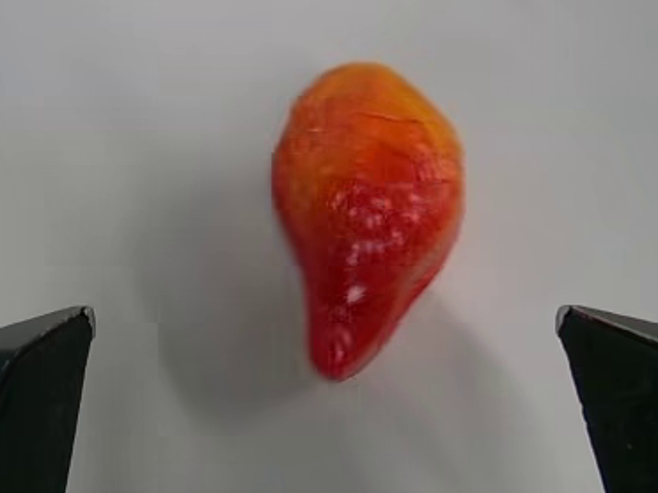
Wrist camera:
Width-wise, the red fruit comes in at 40 millimetres.
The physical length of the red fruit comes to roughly 61 millimetres.
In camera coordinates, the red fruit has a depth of 145 millimetres.
